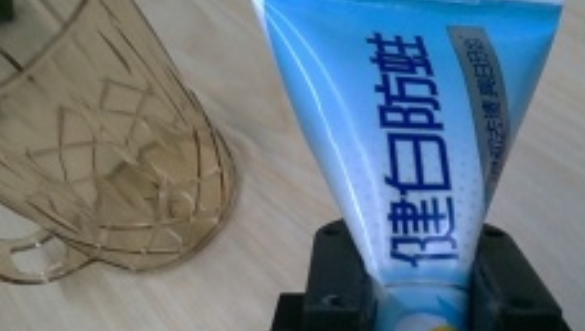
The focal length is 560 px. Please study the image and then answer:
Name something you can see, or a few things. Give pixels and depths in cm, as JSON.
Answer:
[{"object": "toothpaste tube", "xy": [414, 131], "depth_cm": 9.0}]

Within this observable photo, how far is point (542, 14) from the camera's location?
0.103 metres

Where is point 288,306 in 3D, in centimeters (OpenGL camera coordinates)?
(0.0, -2.2, -8.5)

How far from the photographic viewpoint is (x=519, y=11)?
0.336 ft

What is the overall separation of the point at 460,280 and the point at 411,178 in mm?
18

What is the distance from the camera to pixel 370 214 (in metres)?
0.087

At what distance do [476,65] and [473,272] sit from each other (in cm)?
3.6

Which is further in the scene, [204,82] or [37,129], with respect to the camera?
[204,82]

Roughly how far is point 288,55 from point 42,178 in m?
0.108

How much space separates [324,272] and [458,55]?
0.143ft

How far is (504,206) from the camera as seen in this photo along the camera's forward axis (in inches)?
7.58

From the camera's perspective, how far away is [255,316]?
7.91 inches

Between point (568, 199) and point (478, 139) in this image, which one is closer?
point (478, 139)

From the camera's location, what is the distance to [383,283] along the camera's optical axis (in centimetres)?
8.4

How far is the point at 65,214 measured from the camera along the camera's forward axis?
7.52 inches

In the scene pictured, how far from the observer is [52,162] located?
6.75 inches

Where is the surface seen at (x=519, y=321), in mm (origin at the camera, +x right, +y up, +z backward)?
(30, -20, -68)

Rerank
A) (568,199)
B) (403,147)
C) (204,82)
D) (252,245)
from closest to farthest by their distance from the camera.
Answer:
(403,147) → (568,199) → (252,245) → (204,82)
